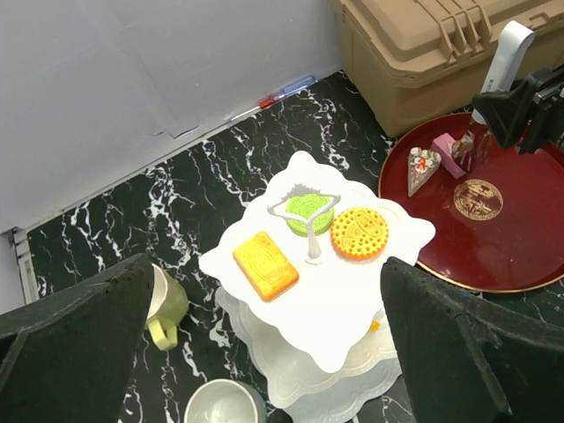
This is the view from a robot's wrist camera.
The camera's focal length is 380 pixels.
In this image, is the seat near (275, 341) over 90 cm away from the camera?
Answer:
can't see any seat
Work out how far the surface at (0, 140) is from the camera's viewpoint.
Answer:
about 57.1 cm
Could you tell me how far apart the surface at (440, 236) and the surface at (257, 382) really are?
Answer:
about 34.1 cm
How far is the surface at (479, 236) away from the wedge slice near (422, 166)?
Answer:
about 13.2 cm
